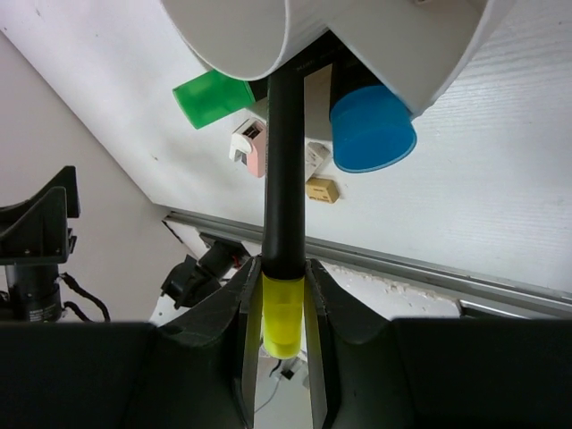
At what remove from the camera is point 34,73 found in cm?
76.7

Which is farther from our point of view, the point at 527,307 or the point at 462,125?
the point at 527,307

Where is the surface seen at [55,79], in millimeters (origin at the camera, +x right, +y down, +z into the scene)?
(-466, -273, 715)

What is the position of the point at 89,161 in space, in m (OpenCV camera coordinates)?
(-0.470, -0.126, 0.851)

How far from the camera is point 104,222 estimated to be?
2.897ft

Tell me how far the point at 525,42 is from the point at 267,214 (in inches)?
5.76

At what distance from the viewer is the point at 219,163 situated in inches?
19.04

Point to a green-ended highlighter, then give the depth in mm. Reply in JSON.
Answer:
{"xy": [213, 94], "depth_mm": 161}

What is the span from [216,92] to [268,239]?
7.4 centimetres

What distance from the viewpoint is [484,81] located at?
0.187 metres

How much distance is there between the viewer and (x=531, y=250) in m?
0.247

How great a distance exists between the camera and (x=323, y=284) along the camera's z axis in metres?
0.106

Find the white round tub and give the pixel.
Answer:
[429, 46]

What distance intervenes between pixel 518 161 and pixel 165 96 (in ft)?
1.291

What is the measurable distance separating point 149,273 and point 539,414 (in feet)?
3.369

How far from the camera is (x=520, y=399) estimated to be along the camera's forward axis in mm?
29

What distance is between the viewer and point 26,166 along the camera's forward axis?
2.537 feet

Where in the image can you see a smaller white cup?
(233,37)

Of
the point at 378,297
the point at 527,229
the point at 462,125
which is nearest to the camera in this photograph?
the point at 462,125

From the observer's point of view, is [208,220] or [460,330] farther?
[208,220]
